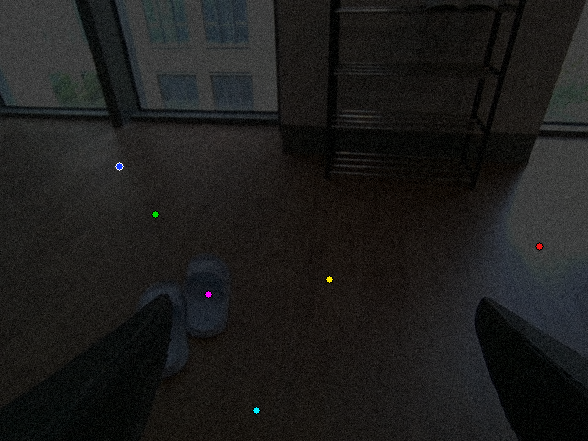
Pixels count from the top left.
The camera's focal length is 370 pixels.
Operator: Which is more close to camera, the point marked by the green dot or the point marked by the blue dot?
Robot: point marked by the green dot
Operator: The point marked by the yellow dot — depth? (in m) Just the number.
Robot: 0.864
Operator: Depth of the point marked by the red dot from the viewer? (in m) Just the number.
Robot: 0.973
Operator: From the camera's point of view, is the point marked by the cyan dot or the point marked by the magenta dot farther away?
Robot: point marked by the magenta dot
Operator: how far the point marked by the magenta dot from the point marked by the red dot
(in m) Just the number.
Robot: 0.867
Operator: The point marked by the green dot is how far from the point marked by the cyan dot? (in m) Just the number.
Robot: 0.689
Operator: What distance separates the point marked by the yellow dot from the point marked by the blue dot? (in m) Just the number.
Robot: 0.961
